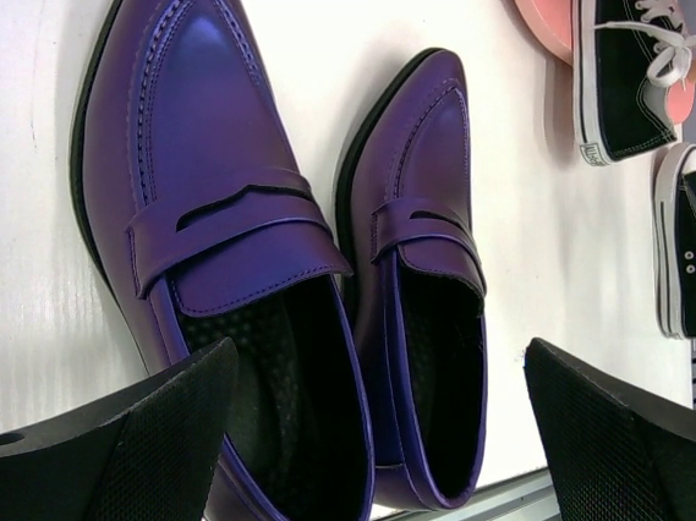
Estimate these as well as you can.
Find the distance between the pink board at pixel [549, 17] and the camera. -> 44 cm
left or right of the gripper, the pink board at pixel [549, 17]? -> right
